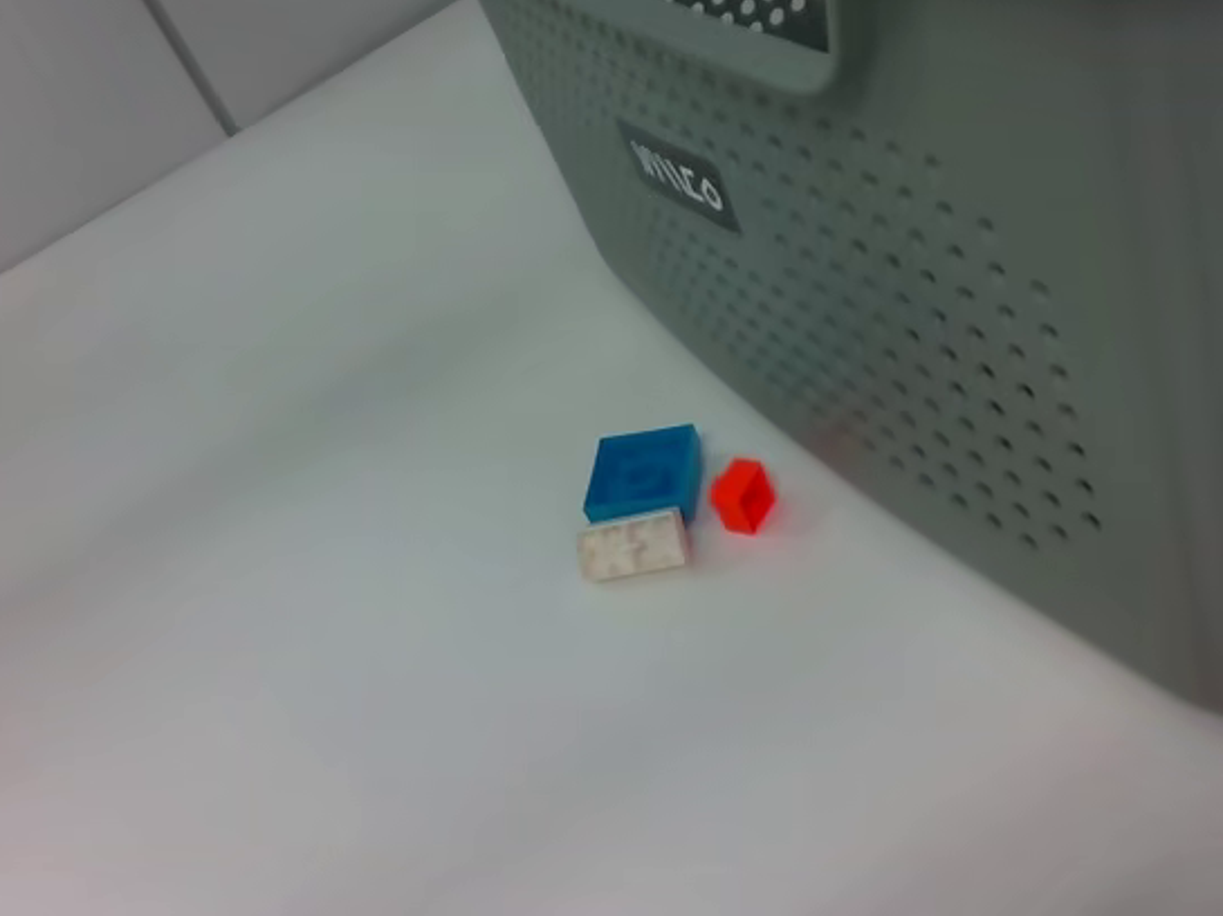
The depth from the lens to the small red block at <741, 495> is 38.2 cm.
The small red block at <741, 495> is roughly 1.8 cm across.
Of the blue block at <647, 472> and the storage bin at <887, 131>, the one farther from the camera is the blue block.
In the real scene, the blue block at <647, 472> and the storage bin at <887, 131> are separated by 18.5 cm, point to point.
